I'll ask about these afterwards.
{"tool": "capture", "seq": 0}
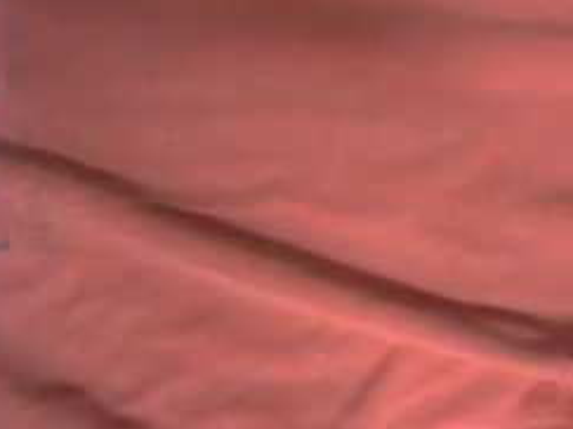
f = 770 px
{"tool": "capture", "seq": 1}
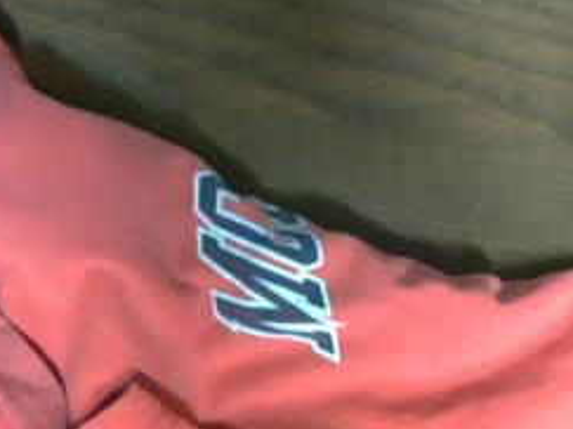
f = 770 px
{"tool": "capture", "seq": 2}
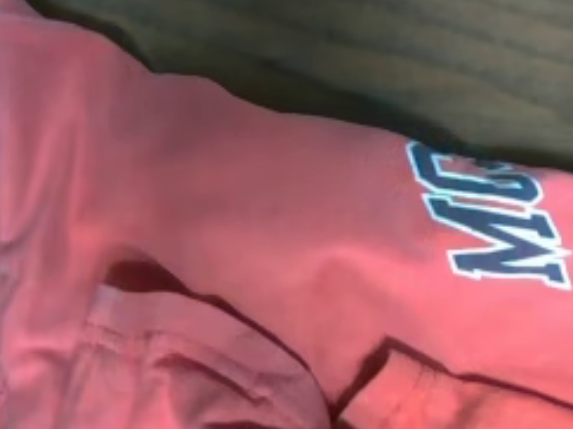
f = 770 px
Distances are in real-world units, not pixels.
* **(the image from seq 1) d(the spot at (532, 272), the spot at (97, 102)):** 163 millimetres
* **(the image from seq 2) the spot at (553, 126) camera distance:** 279 millimetres
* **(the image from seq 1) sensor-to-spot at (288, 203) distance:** 269 millimetres
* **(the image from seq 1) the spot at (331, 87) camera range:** 277 millimetres
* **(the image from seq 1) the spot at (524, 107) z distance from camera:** 283 millimetres
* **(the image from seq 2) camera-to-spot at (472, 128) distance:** 276 millimetres
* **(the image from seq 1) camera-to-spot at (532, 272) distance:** 273 millimetres
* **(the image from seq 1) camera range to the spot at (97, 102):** 269 millimetres
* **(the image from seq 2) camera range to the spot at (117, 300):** 243 millimetres
